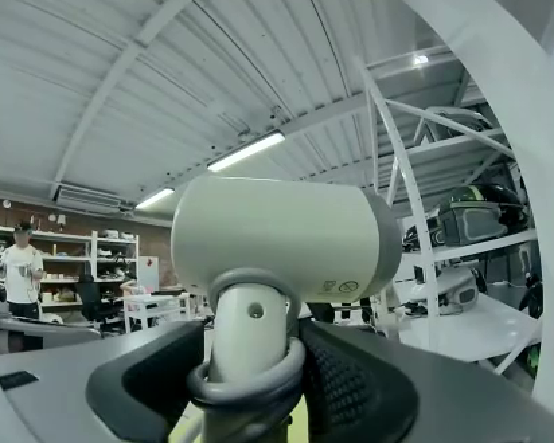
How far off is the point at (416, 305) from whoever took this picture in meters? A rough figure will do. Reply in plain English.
1.1 m, roughly.

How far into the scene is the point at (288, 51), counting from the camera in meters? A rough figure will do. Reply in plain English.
I'd estimate 1.6 m.

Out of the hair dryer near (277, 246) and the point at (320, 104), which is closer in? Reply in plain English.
The hair dryer near (277, 246) is closest.

